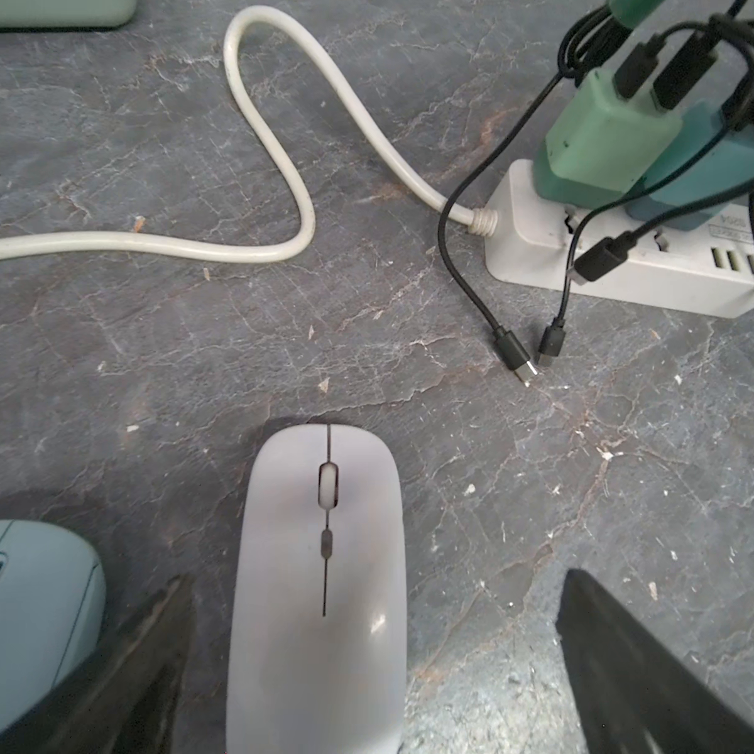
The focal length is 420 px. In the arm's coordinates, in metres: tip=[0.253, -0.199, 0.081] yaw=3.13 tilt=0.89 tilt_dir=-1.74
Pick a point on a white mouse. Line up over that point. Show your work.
White mouse: pixel (315, 689)
Where the gripper would land: (347, 590)
Error right in the picture ≈ -0.010 m
Error up in the picture ≈ -0.024 m
Picture right, in the arm's axes = (cos(yaw), sin(yaw)) = (cos(3.13), sin(3.13)) = (-1.000, 0.012)
Picture up, in the arm's axes = (-sin(yaw), cos(yaw)) = (-0.012, -1.000)
Move = error right * picture right + error up * picture up = -0.010 * (-1.000, 0.012) + (-0.024) * (-0.012, -1.000) = (0.010, 0.024) m
New position = tip + move = (0.253, -0.199) + (0.010, 0.024) = (0.263, -0.175) m
Distance to move = sqrt(0.010^2 + 0.024^2) = 0.026 m
Lined up before moving (within 0.02 m)? 0.026 >= 0.02, so no
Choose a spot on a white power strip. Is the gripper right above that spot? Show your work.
White power strip: pixel (688, 271)
Where the gripper would land: (347, 590)
Error right in the picture ≈ 0.164 m
Error up in the picture ≈ 0.129 m
Picture right, in the arm's axes = (cos(yaw), sin(yaw)) = (cos(3.13), sin(3.13)) = (-1.000, 0.012)
Picture up, in the arm's axes = (-sin(yaw), cos(yaw)) = (-0.012, -1.000)
Move = error right * picture right + error up * picture up = 0.164 * (-1.000, 0.012) + 0.129 * (-0.012, -1.000) = (-0.166, -0.127) m
New position = tip + move = (0.253, -0.199) + (-0.166, -0.127) = (0.087, -0.326) m
Distance to move = sqrt((-0.166)^2 + (-0.127)^2) = 0.209 m
Lined up (within 0.02 m)? 0.209 >= 0.02, so no
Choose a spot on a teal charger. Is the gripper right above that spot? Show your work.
Teal charger: pixel (743, 155)
Where the gripper would land: (347, 590)
Error right in the picture ≈ 0.151 m
Error up in the picture ≈ 0.150 m
Picture right, in the arm's axes = (cos(yaw), sin(yaw)) = (cos(3.13), sin(3.13)) = (-1.000, 0.012)
Picture up, in the arm's axes = (-sin(yaw), cos(yaw)) = (-0.012, -1.000)
Move = error right * picture right + error up * picture up = 0.151 * (-1.000, 0.012) + 0.150 * (-0.012, -1.000) = (-0.153, -0.148) m
New position = tip + move = (0.253, -0.199) + (-0.153, -0.148) = (0.100, -0.347) m
Distance to move = sqrt((-0.153)^2 + (-0.148)^2) = 0.213 m
Lined up (within 0.02 m)? 0.213 >= 0.02, so no
